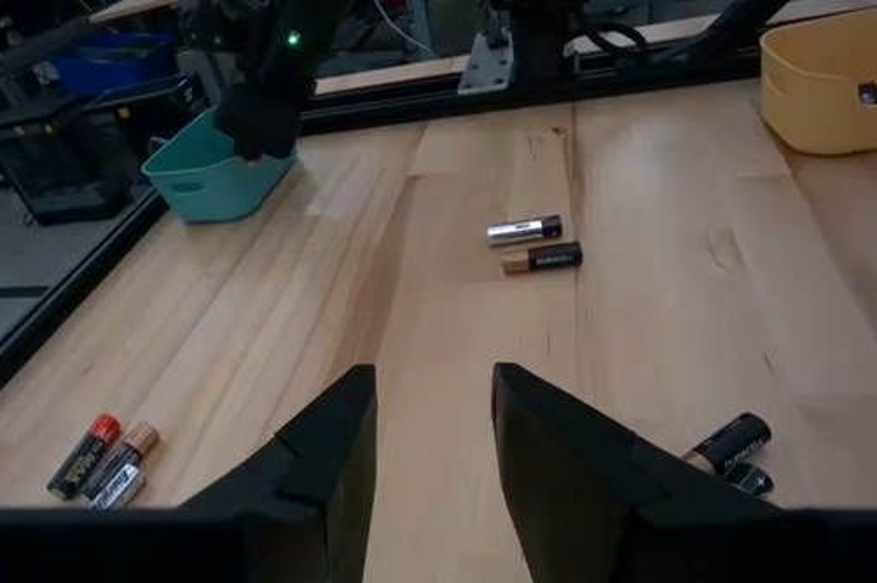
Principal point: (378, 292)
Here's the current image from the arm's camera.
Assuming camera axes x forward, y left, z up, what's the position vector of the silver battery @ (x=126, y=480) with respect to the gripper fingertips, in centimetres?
18.2, 14.0, -7.9
